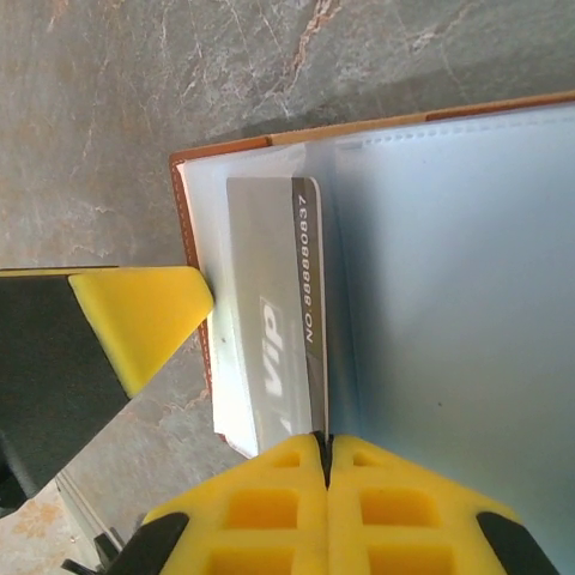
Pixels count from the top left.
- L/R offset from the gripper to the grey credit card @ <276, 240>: 1.3 cm to the left
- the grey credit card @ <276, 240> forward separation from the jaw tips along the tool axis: 3.1 cm
